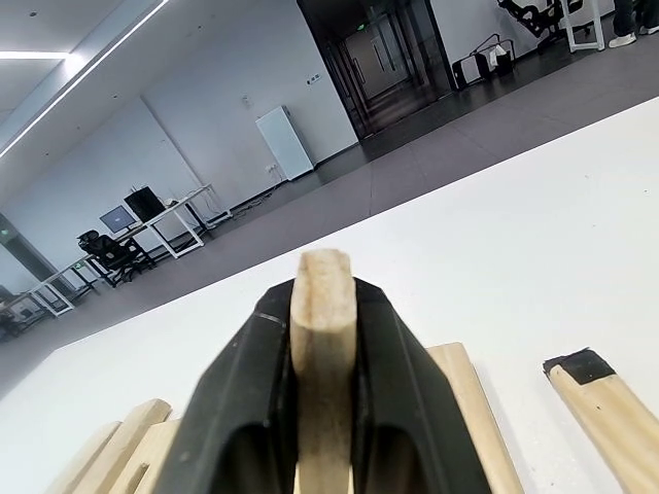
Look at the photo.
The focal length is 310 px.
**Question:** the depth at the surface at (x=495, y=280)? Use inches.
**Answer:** approx. 9 in

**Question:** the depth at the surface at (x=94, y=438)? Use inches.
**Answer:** approx. 11 in

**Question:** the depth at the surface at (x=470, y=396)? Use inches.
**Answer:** approx. 6 in

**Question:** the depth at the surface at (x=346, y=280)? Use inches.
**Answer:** approx. 3 in

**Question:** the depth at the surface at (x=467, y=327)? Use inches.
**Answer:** approx. 8 in

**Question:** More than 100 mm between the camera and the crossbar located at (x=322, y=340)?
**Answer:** nope

